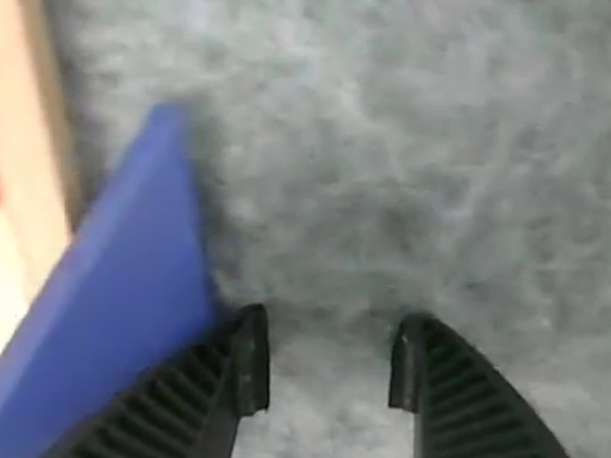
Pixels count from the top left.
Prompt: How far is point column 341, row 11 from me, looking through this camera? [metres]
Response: About 0.11 metres

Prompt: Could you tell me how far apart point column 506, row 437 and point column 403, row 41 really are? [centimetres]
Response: About 6 centimetres

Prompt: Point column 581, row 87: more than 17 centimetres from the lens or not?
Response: No

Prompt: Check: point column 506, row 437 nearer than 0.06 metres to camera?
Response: No

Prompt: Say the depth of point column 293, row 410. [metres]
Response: About 0.13 metres

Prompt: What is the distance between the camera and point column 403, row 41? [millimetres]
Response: About 110 millimetres

